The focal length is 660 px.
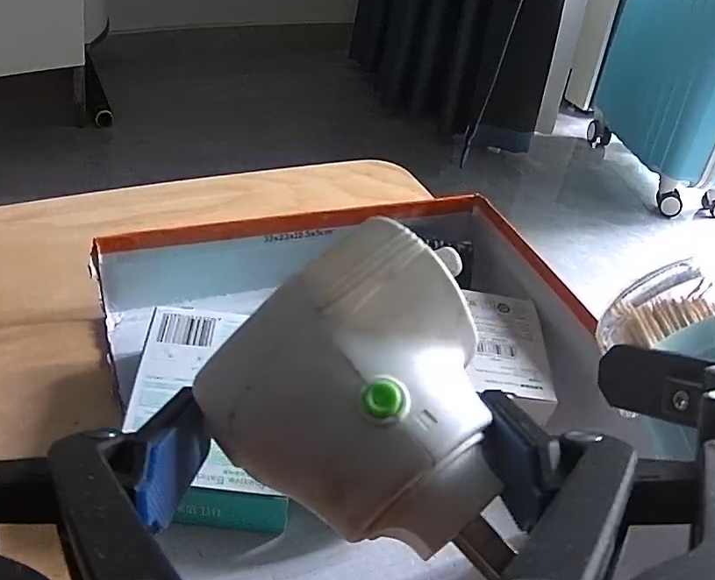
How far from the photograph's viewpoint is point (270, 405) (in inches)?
4.79

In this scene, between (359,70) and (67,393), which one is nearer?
(67,393)

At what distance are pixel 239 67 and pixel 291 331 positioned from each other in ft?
5.11

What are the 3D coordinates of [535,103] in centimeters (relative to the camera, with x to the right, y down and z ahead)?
(37.5, -38.9, 130.9)

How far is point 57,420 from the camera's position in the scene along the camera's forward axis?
0.908 ft

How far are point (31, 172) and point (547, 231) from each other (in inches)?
38.30

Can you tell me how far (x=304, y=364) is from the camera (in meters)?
0.12

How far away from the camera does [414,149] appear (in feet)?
4.43

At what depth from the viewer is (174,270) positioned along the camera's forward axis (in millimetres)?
336

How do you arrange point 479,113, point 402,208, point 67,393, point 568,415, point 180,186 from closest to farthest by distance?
point 67,393, point 568,415, point 402,208, point 180,186, point 479,113

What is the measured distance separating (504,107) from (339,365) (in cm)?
127.3

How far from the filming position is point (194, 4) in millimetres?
1501

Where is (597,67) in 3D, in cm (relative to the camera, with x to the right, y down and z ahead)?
(63.0, -57.9, 157.3)

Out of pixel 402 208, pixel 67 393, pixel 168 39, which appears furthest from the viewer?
pixel 168 39

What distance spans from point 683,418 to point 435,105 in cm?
133.9

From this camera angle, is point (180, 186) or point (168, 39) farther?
point (168, 39)

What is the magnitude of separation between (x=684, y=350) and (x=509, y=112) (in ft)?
4.01

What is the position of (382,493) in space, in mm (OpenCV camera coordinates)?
(5, 38, 119)

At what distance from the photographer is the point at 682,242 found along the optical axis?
1.25 m

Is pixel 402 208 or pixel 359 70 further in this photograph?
pixel 359 70

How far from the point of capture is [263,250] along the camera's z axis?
0.35 m

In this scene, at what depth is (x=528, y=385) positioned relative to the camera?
299 millimetres

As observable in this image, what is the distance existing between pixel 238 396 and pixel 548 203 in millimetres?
1236
